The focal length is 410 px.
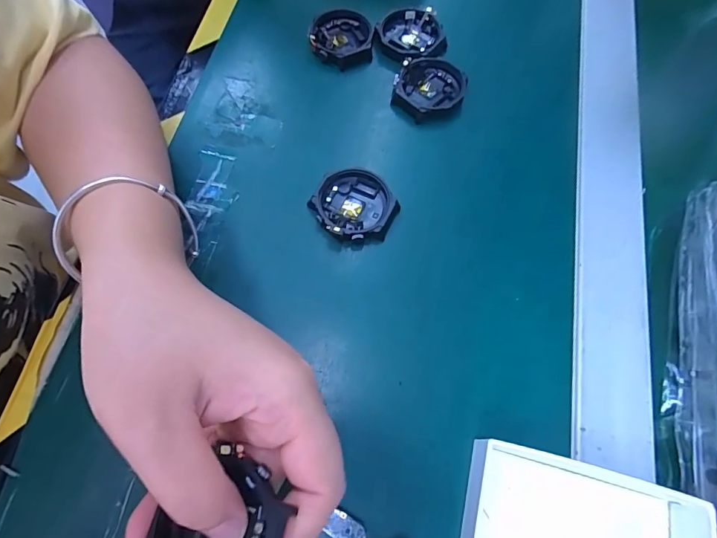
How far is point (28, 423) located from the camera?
0.212 m

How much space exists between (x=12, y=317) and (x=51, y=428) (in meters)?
0.065

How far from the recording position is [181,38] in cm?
51.7

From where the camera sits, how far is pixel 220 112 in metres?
0.302

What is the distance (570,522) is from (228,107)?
329 mm

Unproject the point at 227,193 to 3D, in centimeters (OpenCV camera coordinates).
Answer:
(-9.0, -5.1, 27.5)

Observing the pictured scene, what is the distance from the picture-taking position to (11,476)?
0.202 metres

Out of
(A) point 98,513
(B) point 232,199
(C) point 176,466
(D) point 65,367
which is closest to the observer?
(C) point 176,466

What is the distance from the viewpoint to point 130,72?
245 millimetres

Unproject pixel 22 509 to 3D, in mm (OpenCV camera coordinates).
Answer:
(-174, 124, 199)

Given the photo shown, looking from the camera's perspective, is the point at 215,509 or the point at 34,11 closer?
the point at 215,509

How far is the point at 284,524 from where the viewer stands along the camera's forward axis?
0.456 feet

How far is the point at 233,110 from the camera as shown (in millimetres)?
302

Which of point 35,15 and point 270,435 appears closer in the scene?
point 270,435

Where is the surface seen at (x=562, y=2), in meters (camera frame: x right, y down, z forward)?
(0.192, -0.256, 0.416)

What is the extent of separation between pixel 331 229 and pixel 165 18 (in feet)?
1.478

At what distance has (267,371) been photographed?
0.140 m

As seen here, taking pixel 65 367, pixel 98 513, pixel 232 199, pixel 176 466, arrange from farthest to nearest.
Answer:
pixel 232 199 > pixel 65 367 > pixel 98 513 > pixel 176 466

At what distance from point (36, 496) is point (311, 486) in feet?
0.555

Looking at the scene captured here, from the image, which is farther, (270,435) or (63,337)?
(63,337)

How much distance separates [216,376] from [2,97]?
20.5 centimetres

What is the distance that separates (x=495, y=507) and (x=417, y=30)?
0.333m

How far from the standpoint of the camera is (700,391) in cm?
23.2
